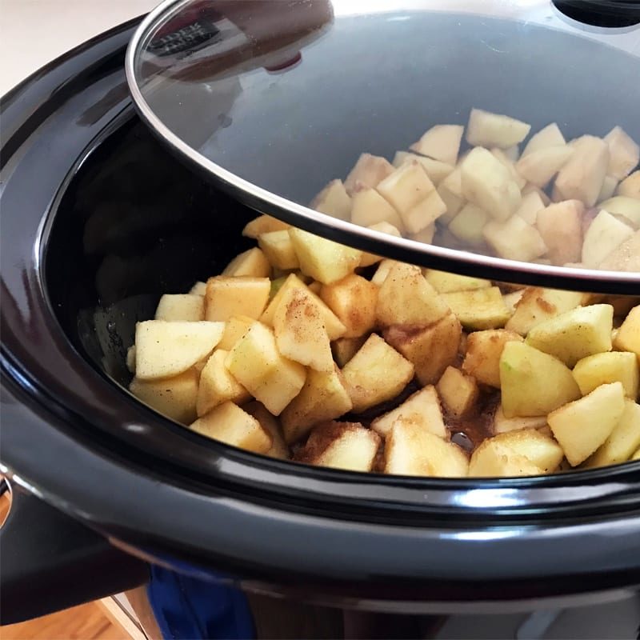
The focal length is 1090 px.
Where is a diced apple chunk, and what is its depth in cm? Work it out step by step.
Location: (265, 369)
Edges: (242, 338), (290, 402)
Apparent span = sqrt((290 - 242)^2 + (402 - 338)^2) = 80 px
True span ≈ 3.3 cm
Distance = focal length * true span / apparent span = 1090 * 3.3 / 80 = 45.0 cm
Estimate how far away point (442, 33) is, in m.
0.469
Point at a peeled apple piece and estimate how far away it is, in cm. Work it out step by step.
Location: (494, 130)
Edges: (466, 126), (528, 133)
Apparent span = sqrt((528 - 466)^2 + (133 - 126)^2) = 62 px
True span ≈ 2.5 cm
Distance = focal length * true span / apparent span = 1090 * 2.5 / 62 = 44.0 cm
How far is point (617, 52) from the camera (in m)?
0.453
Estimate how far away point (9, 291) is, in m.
0.401
